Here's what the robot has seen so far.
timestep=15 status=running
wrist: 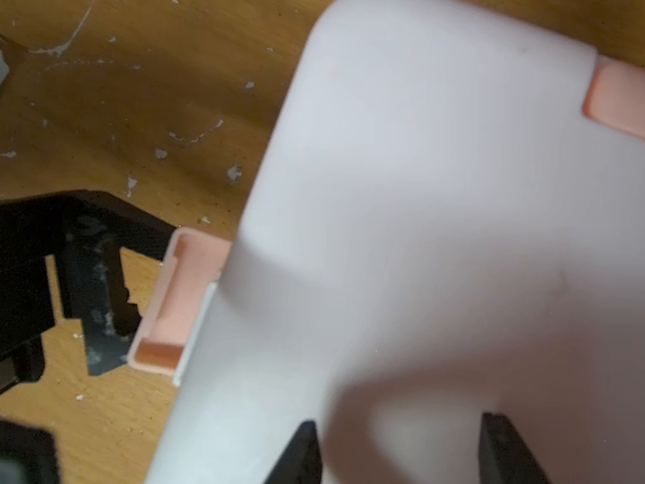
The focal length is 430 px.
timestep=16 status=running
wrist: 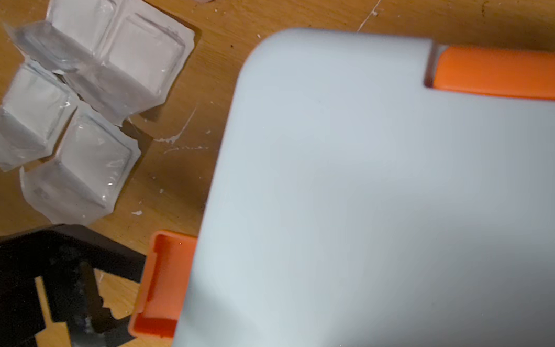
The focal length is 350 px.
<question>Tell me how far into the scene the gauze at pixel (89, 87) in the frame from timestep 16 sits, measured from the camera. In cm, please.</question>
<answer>39.1</answer>
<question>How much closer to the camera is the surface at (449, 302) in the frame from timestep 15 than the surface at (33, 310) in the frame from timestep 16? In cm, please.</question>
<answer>8.7</answer>
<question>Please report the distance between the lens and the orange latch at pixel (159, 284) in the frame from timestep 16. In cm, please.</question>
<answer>16.7</answer>
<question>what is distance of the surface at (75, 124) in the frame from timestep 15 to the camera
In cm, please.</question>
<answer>30.5</answer>
